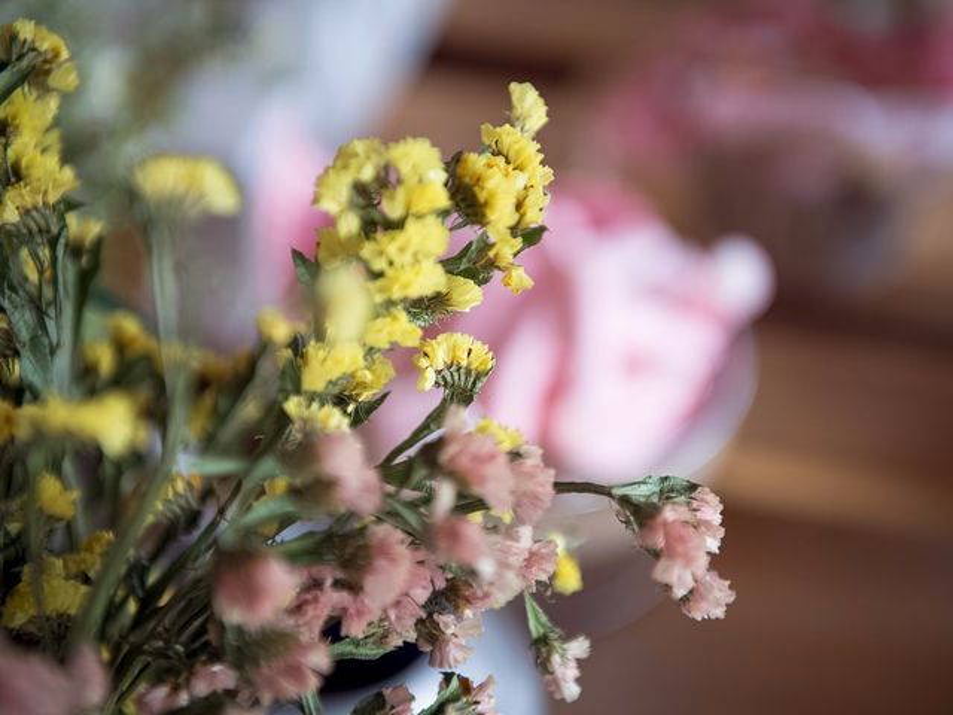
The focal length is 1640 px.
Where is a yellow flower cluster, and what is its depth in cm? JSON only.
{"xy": [508, 182], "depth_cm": 30.6}
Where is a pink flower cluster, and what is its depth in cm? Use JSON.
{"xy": [690, 554], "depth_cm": 30.1}
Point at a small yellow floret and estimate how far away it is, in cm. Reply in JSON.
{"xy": [87, 422], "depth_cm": 26.2}
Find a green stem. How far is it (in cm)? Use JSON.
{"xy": [170, 446], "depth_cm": 29.4}
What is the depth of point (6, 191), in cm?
32.0
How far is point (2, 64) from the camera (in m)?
0.332
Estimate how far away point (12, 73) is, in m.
0.327
